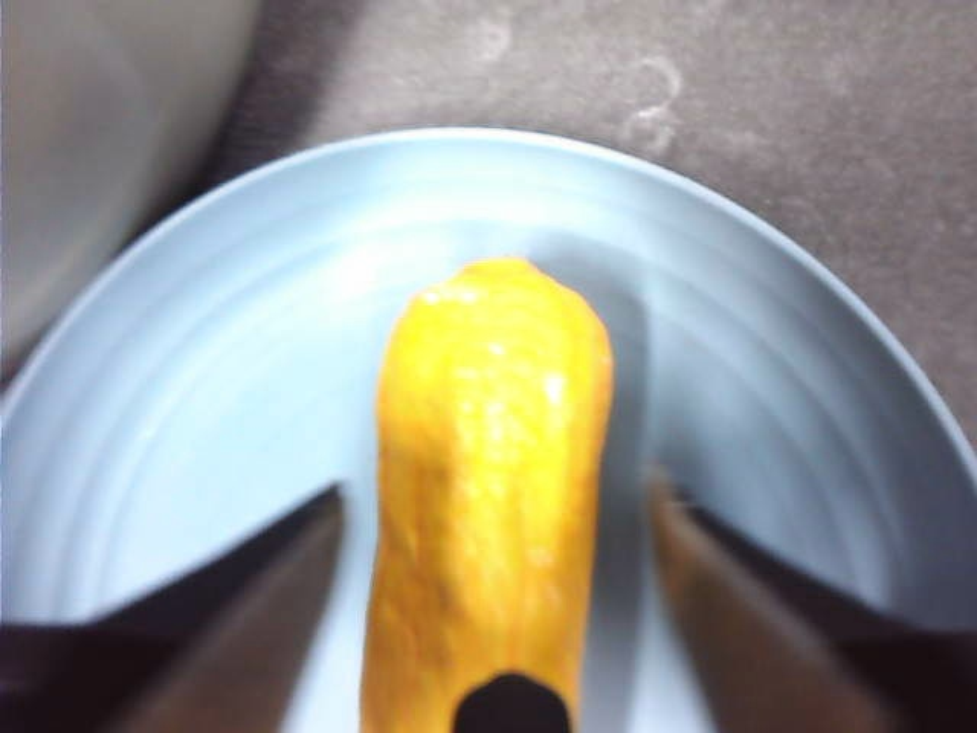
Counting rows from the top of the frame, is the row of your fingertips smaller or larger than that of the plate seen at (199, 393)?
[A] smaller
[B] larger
B
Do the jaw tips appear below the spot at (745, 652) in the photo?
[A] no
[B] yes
A
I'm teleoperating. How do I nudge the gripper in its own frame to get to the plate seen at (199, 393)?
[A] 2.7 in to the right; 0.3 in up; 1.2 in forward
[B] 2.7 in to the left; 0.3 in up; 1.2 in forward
B
